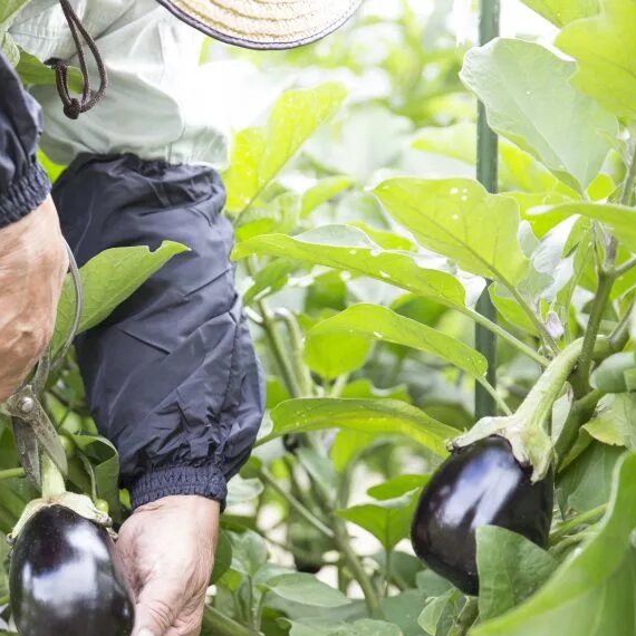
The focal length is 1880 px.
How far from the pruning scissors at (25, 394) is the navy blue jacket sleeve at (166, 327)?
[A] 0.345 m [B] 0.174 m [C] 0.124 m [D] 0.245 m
B
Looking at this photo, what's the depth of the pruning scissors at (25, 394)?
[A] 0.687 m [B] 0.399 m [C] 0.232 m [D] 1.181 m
D
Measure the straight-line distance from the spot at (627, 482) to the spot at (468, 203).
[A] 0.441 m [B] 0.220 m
B
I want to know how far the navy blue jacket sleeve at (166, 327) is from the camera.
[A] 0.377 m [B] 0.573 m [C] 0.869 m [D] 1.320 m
D
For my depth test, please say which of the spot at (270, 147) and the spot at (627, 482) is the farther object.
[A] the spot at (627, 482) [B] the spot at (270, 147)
B
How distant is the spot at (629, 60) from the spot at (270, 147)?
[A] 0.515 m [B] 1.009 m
A
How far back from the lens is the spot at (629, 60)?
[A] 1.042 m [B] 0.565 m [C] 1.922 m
A
